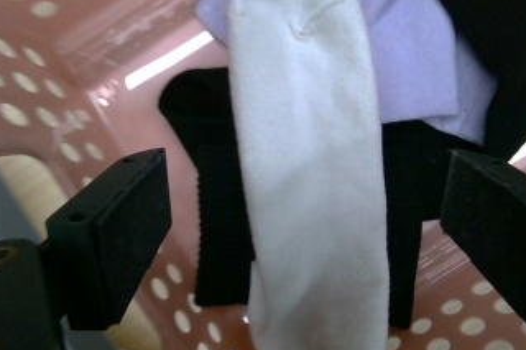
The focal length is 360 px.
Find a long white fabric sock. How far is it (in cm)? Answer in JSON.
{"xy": [303, 68], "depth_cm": 13.3}
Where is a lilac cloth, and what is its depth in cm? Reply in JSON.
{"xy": [436, 84], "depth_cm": 14.9}
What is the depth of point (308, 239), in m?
0.125
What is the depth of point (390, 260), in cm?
15.1
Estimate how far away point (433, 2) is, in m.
0.149
